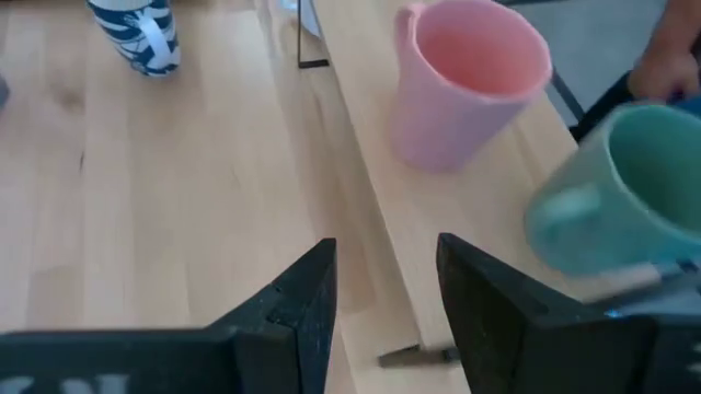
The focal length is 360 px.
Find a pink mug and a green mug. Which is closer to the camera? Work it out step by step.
Pink mug: at (473, 54), depth ≈ 24.4 cm
Green mug: at (611, 219), depth ≈ 18.7 cm
Depths: 18.7 < 24.4
Closer to the camera: green mug
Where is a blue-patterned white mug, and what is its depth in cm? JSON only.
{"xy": [137, 22], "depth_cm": 38.6}
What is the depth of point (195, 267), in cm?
37.1
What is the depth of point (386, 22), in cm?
35.4
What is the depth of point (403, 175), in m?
0.28
